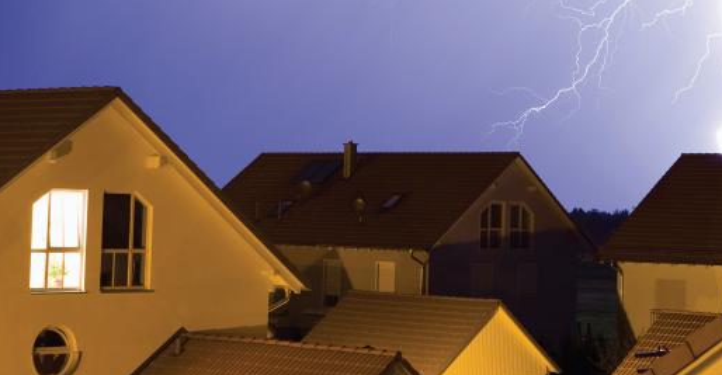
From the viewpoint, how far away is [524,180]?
2163 inches

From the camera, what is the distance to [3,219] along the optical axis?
81.2 feet

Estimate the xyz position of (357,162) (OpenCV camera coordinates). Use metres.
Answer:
(-0.13, -0.98, 60.15)

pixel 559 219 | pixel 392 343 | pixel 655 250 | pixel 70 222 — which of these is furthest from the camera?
pixel 559 219

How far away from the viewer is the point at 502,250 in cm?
5418

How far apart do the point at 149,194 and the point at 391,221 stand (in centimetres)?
2727

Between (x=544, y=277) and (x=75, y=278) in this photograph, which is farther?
(x=544, y=277)

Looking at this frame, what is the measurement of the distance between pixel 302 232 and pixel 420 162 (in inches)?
212

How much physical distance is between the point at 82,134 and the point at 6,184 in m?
1.76

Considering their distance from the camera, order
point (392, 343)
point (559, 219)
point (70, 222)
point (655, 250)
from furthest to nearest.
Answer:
point (559, 219), point (655, 250), point (392, 343), point (70, 222)

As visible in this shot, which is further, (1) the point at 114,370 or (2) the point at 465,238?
(2) the point at 465,238

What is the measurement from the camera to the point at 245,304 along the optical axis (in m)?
28.9

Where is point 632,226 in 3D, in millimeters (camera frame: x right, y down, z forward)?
(8639, 1251, 49057)

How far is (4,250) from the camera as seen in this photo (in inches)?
973

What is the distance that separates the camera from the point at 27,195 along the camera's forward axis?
2507 cm

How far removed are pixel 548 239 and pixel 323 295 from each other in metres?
8.51

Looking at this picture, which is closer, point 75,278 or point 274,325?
point 75,278

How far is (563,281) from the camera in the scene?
184 ft

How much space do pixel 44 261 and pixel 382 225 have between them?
28.6 metres

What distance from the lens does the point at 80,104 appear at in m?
26.1

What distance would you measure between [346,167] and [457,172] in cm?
578

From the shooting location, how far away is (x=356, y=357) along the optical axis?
2348cm

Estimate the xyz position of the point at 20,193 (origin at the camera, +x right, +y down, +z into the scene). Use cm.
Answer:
(-543, 9, 2500)
